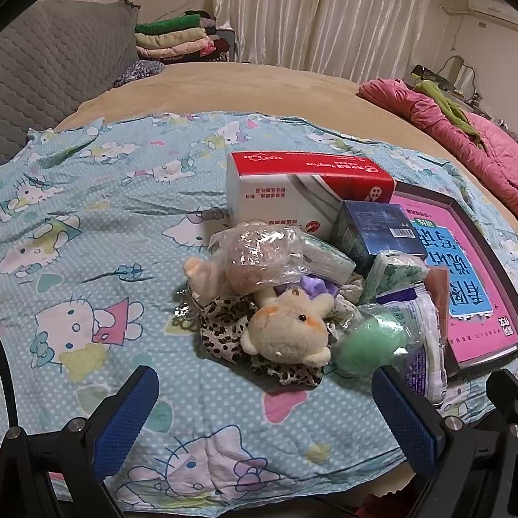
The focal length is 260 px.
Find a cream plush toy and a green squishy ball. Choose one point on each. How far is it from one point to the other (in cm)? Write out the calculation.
Cream plush toy: pixel (291, 331), depth: about 16.8 cm
Green squishy ball: pixel (372, 344), depth: about 17.7 cm
Difference in the image plane: about 6.2 cm
Depth difference = 17.7 - 16.8 = 0.9 cm
Total distance = sqrt(difference in the image plane^2 + depth difference^2) = sqrt(6.2^2 + 0.9^2) = 6.3 cm
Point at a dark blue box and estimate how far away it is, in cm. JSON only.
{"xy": [377, 229], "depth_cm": 22.2}
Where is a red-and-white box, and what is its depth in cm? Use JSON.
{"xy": [303, 186], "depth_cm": 23.0}
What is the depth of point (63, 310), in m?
0.188
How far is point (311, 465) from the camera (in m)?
0.166
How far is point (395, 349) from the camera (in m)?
0.171
